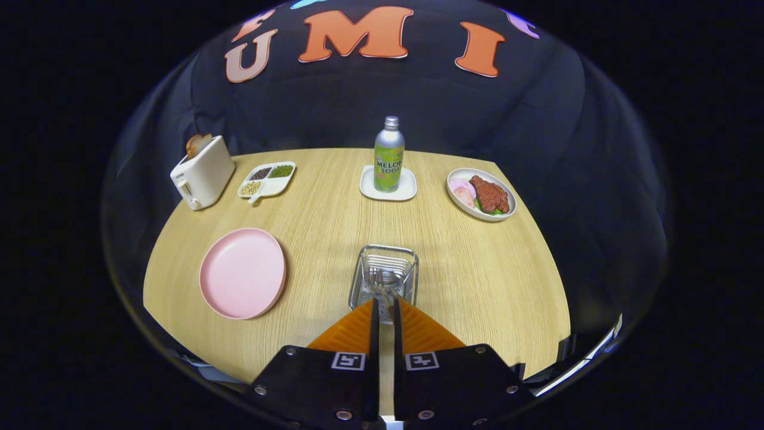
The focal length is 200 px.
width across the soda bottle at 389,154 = 5.6 cm.
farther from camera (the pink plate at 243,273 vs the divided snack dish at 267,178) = The divided snack dish.
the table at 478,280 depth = 30.7 cm.
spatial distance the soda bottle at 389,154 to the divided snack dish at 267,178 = 34.9 cm.
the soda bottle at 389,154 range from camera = 35.5 cm.
